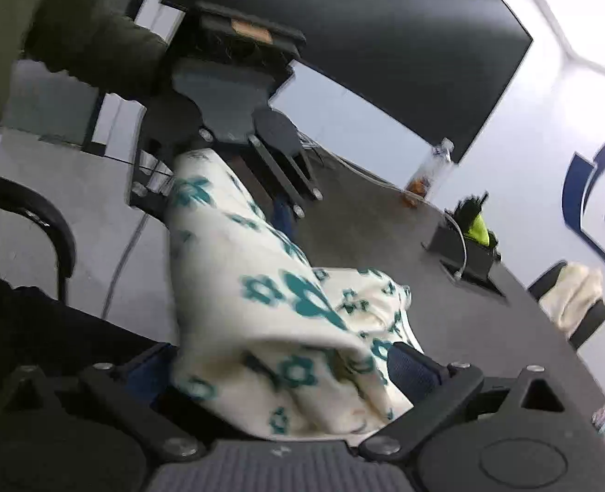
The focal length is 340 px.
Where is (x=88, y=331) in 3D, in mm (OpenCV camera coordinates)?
(-244, 96, 331)

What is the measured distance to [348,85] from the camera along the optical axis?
2.027 meters

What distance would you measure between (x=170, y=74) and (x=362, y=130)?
2.194 m

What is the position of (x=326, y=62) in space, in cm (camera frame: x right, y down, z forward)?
(15.8, -111.9, 189.7)

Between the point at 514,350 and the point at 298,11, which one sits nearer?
the point at 514,350

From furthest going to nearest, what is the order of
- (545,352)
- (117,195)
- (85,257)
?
(117,195), (85,257), (545,352)

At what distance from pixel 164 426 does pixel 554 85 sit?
3693 mm

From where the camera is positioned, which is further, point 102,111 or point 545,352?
point 102,111

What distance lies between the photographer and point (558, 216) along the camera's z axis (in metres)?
2.274

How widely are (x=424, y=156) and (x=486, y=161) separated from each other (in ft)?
2.526

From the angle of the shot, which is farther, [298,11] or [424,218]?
[298,11]

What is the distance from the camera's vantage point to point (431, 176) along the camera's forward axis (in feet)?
2.954

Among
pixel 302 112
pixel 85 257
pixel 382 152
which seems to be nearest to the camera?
pixel 85 257

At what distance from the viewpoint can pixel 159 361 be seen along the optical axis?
0.116 metres

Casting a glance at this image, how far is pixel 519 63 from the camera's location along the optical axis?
2.208 meters

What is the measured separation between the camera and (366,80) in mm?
2038

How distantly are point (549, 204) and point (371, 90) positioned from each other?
1770mm

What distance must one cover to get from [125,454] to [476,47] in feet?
9.406

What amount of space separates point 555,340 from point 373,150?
1872mm

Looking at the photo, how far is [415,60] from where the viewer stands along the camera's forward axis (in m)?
2.022

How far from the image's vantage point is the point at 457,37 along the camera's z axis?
1.978 metres

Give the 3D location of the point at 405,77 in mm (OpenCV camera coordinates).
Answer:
(707, -1148, 2083)

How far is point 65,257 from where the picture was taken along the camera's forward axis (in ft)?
1.425
